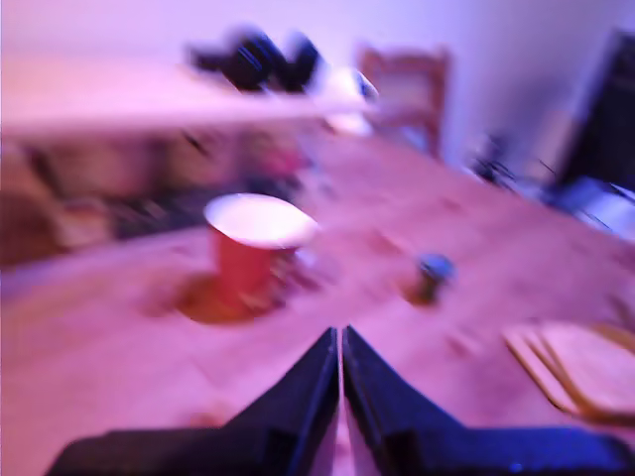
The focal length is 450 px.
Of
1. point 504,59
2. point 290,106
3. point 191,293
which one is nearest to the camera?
point 191,293

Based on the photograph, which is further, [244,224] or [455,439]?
[244,224]

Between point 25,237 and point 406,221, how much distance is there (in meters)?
0.448

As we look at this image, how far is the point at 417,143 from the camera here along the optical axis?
1246 millimetres

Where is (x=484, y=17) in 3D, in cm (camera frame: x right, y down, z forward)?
(41.8, -61.8, 121.1)

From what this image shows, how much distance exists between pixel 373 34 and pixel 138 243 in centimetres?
74.0

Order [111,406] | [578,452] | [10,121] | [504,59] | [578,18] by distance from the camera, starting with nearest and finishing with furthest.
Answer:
[578,452] → [111,406] → [10,121] → [504,59] → [578,18]

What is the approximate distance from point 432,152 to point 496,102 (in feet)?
1.269

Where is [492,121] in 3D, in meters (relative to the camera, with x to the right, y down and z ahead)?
(0.555, -0.427, 1.526)

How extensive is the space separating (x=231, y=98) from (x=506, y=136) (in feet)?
4.536

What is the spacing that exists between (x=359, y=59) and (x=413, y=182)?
0.377 meters

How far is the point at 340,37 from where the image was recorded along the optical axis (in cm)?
91.8

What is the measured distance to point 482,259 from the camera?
558 millimetres

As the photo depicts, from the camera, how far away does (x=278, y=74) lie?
1.810 ft

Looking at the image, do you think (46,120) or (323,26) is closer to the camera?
(46,120)

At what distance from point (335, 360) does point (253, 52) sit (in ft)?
1.601

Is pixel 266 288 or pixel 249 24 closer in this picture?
pixel 266 288

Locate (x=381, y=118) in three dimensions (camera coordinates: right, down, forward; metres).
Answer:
(0.129, -0.315, 1.097)

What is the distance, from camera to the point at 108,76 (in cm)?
51.6

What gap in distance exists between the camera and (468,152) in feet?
4.984

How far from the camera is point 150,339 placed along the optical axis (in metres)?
0.359

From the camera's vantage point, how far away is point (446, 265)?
44.8cm

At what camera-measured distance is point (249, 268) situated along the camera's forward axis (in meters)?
0.369
